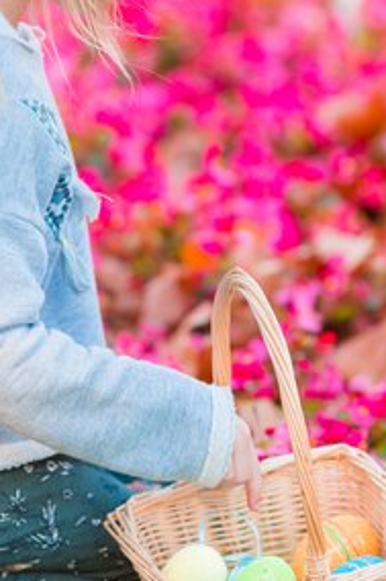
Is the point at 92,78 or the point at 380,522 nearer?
the point at 380,522

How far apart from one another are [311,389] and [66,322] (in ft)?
2.43

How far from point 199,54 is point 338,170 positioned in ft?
3.34

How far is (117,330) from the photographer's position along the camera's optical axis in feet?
12.4

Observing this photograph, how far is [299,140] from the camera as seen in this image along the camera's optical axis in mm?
4416

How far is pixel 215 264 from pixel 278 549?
1170 mm

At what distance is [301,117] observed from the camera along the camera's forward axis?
4430mm

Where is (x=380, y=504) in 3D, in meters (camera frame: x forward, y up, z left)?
(2.58, -0.35, -0.31)

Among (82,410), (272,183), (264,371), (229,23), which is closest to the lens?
(82,410)

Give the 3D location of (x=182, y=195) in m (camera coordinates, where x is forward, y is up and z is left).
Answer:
(4.02, 0.24, 0.03)

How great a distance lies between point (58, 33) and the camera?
16.8 ft

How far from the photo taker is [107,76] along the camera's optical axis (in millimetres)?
4679

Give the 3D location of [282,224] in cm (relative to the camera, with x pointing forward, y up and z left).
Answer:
(384, 16, -22)

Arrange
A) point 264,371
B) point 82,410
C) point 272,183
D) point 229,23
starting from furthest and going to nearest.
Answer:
1. point 229,23
2. point 272,183
3. point 264,371
4. point 82,410

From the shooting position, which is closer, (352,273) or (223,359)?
(223,359)

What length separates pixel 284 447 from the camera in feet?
9.66

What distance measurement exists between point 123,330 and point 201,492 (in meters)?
1.15

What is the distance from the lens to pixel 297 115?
4437mm

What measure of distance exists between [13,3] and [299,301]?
1.24 m

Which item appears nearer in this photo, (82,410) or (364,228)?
(82,410)

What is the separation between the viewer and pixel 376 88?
4475mm

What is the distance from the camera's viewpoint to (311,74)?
4666 millimetres

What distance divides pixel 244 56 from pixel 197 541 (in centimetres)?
248
